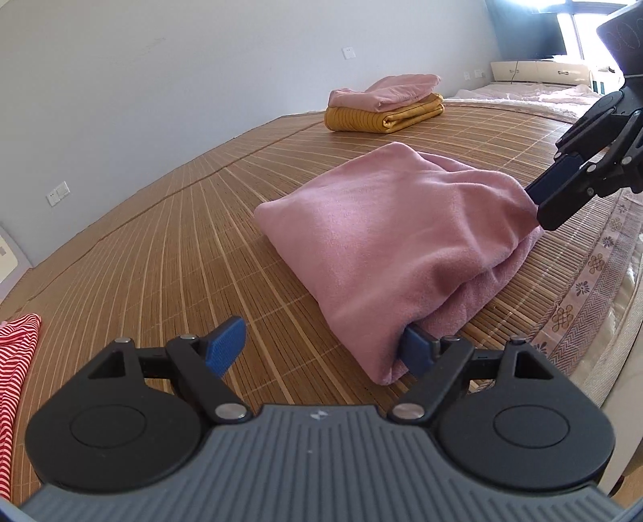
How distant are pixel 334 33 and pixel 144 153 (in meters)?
1.459

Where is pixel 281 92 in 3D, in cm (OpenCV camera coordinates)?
(-24.8, -100.2, 169.1)

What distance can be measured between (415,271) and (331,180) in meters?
0.160

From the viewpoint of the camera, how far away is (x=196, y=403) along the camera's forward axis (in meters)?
0.063

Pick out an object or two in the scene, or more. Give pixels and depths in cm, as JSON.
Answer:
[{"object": "pink garment", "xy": [394, 225], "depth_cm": 19.5}, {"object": "bamboo mat", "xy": [160, 257], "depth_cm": 39.9}]

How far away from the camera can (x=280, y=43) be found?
1.557 m

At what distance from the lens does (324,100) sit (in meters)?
1.829

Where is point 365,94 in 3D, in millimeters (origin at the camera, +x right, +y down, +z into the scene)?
(82, -291, 501)

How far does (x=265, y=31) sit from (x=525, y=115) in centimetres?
170.4

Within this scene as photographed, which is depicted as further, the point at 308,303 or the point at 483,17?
the point at 483,17

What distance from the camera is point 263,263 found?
0.977ft

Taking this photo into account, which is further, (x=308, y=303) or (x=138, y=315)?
(x=138, y=315)

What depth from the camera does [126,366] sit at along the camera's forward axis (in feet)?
0.226

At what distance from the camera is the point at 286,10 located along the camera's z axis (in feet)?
4.813

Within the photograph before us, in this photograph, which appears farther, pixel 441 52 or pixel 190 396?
pixel 441 52

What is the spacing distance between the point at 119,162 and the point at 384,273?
1.830 metres

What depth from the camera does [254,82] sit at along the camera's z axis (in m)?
1.596

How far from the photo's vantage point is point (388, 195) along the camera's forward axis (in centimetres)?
22.8
